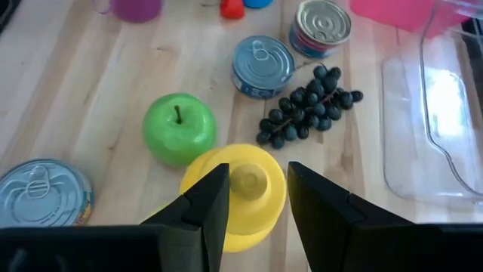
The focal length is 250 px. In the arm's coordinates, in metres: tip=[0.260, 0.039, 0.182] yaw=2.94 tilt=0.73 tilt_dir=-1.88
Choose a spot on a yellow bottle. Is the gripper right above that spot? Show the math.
Yellow bottle: at (235, 197)
Where the gripper would land: (263, 176)
Gap right in the image ≈ -0.012 m
Gap up in the image ≈ -0.008 m
Image right, in the arm's axes = (cos(yaw), sin(yaw)) = (cos(2.94), sin(2.94)) = (-0.980, 0.200)
Image up, in the arm's axes = (-sin(yaw), cos(yaw)) = (-0.200, -0.980)
Move = gap right × image right + gap up × image up = -0.012 × (-0.980, 0.200) + (-0.008) × (-0.200, -0.980) = (0.013, 0.005) m
Goal = tip + move = (0.260, 0.039) + (0.013, 0.005) = (0.273, 0.044) m
Length of the move = √(0.013² + 0.005²) = 0.014 m
Lined up (within 0.02 m)? 0.014 < 0.02, so yes
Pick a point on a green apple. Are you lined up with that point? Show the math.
Green apple: at (179, 129)
Where the gripper would land: (263, 176)
Gap right in the image ≈ -0.059 m
Gap up in the image ≈ 0.071 m
Image right, in the arm's axes = (cos(yaw), sin(yaw)) = (cos(2.94), sin(2.94)) = (-0.980, 0.200)
Image up, in the arm's axes = (-sin(yaw), cos(yaw)) = (-0.200, -0.980)
Move = gap right × image right + gap up × image up = -0.059 × (-0.980, 0.200) + 0.071 × (-0.200, -0.980) = (0.044, -0.081) m
Goal = tip + move = (0.260, 0.039) + (0.044, -0.081) = (0.304, -0.042) m
Length of the move = √(0.044² + (-0.081)²) = 0.092 m
Lined up (within 0.02 m)? 0.092 ≥ 0.02, so no
